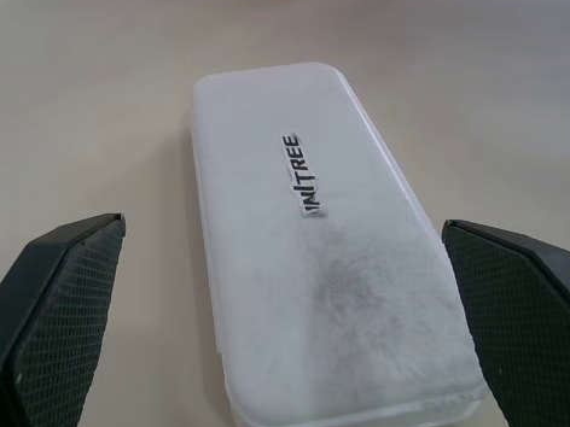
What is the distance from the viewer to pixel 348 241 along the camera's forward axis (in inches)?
5.90

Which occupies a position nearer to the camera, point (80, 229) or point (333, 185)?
point (80, 229)

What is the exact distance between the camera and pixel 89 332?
79 mm

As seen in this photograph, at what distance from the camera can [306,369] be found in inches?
4.88

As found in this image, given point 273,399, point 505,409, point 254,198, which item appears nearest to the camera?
point 505,409

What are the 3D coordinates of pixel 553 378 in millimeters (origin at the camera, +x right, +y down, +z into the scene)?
(38, 23, 70)

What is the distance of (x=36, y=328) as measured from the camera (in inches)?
2.37

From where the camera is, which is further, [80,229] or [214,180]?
[214,180]

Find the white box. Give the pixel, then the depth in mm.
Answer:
[324,241], 150 mm

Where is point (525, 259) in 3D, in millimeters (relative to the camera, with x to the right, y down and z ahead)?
(38, 7, 77)

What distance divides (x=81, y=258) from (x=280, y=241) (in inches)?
3.20

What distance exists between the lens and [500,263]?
0.273 ft

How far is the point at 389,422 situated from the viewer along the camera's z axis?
4.79 inches

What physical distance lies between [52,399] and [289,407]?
6.7 cm

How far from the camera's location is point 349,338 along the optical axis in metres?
0.13

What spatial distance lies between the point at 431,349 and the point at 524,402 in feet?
0.16

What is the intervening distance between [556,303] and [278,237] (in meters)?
0.09

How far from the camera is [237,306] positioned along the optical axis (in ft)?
0.45
